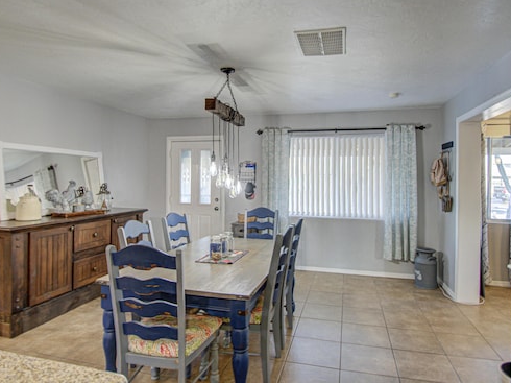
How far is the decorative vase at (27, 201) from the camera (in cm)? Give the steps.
Endpoints: (28, 184), (28, 221)
Physical span: about 36.3 cm
Apparent span = 221 - 184 = 37 px
Focal length: about 400 px
Distance from the camera = focal length * physical span / apparent span = 400 * 36.3 / 37 = 392.4 cm
